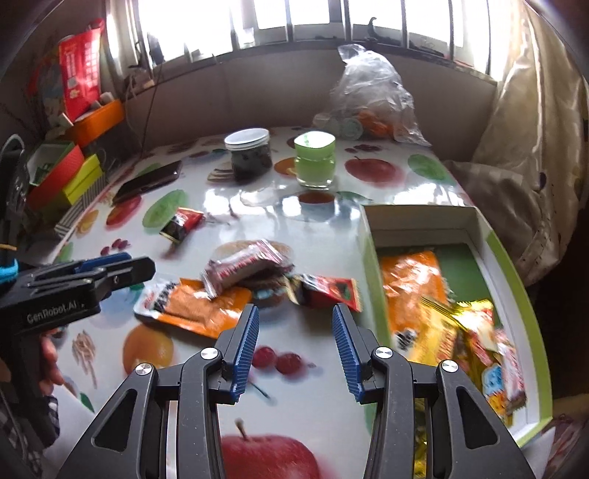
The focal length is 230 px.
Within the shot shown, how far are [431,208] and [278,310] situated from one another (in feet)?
0.604

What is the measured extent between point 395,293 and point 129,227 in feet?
1.212

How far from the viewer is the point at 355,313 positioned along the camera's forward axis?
0.177 metres

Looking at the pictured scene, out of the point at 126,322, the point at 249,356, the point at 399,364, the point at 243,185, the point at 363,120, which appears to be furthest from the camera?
the point at 363,120

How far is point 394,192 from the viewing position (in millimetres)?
281

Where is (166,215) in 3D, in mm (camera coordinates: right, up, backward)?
(-188, 52, -294)

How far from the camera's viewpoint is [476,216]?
0.193 metres

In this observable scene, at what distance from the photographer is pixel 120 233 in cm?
28.2

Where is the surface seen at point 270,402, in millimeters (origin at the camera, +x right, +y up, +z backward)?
(-17, -108, -136)

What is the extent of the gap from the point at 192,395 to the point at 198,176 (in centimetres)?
38.1

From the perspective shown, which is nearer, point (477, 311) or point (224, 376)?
point (224, 376)

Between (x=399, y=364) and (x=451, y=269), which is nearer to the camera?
(x=399, y=364)

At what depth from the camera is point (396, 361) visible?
0.228 feet

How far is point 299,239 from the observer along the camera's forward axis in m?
0.238

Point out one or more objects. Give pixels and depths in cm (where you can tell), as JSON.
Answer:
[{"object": "pink-and-white wrapped bar", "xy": [242, 266], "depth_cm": 19.8}, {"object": "red-and-black sachet", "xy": [180, 223], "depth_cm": 24.7}, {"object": "red wrapper", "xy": [331, 289], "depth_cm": 17.7}, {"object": "green-rimmed box", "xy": [504, 268]}]

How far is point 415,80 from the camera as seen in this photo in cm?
38.4

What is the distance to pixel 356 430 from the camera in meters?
0.115

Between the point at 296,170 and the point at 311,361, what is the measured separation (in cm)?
24.0
